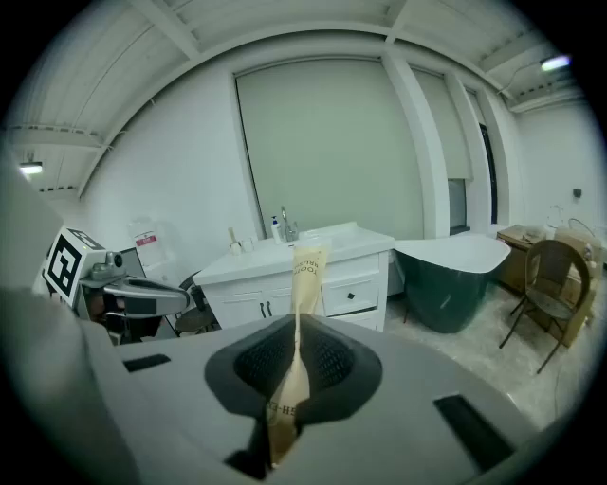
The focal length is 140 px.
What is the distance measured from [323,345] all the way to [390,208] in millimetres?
1381

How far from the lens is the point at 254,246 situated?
3.443 ft

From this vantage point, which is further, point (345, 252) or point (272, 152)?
point (272, 152)

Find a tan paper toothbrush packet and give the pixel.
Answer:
(305,276)

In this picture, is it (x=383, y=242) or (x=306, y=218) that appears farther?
(x=306, y=218)

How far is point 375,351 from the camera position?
0.215ft

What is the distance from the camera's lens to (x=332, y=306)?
27.11 inches

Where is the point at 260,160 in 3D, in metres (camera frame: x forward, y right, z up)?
(1.080, -0.359, 0.687)

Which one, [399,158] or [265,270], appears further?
[399,158]

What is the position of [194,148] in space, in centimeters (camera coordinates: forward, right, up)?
(89.1, -89.6, 78.1)

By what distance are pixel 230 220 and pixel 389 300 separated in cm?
158.9

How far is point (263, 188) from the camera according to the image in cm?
113.6

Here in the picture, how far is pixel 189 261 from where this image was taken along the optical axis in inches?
44.95

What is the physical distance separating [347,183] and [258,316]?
1.166m

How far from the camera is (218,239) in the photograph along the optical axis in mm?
1078

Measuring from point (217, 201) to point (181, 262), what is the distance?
0.750m

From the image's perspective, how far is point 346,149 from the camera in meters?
1.055

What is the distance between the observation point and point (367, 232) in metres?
0.843
